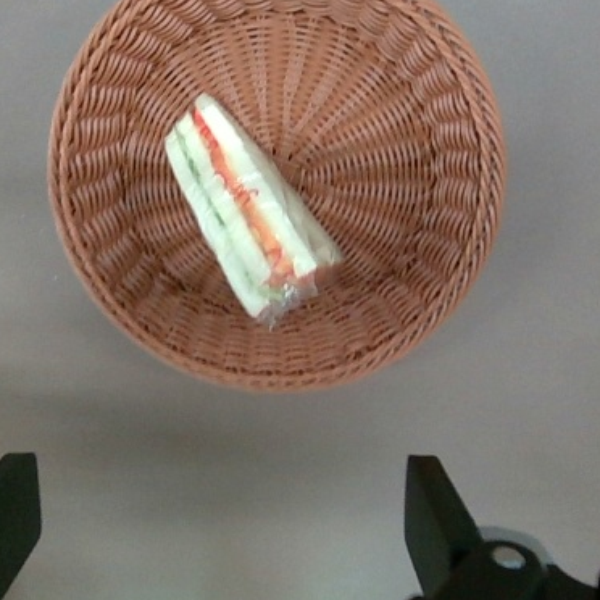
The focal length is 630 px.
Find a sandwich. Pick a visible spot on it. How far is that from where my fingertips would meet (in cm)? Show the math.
Where the fingertips would meet: at (227, 463), depth ~ 16.3 cm
Sandwich: at (275, 254), depth ~ 34.9 cm
Forward = object depth - fingertip depth = 34.9 - 16.3 = 18.6 cm
Right of the fingertips ~ 1.3 cm
Down from the fingertips ~ -5.8 cm
Total distance = sqrt(forward**2 + right**2 + down**2) = sqrt(18.6**2 + 1.3**2 + (-5.8)**2) = 19.5 cm
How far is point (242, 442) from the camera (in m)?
0.531
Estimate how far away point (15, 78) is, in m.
0.439
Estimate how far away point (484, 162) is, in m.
0.385
